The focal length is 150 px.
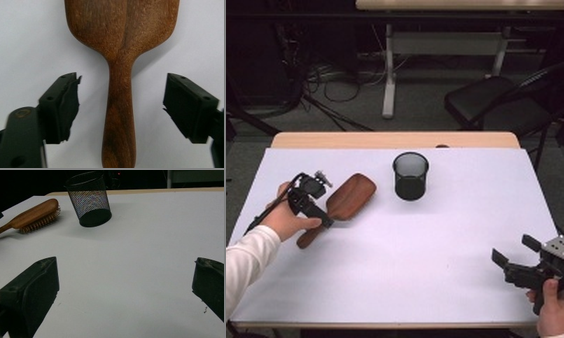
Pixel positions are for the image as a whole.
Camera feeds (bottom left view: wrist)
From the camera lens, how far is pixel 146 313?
173mm

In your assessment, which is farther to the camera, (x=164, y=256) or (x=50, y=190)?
(x=50, y=190)

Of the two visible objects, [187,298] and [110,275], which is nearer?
[187,298]

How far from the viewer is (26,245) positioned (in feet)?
1.13

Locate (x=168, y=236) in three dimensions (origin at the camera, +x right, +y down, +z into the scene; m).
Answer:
(0.100, -0.031, 0.270)

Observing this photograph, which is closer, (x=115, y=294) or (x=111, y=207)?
(x=115, y=294)

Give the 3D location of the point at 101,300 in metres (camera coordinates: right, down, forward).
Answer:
(-0.013, 0.060, 0.199)

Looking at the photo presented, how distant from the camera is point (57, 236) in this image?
1.150 ft

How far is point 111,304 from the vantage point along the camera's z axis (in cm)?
19.1

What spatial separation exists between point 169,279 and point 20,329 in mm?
181

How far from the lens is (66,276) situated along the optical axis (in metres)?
0.24

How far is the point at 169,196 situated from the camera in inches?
15.59

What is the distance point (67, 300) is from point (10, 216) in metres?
0.47

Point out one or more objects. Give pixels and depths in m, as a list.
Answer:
- brush (33, 215): 0.372 m
- cup (89, 199): 0.311 m

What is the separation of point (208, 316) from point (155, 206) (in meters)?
0.28

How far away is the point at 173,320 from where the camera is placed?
0.529ft

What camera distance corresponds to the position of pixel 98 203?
12.70 inches

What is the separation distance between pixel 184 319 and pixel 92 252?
17.8 centimetres
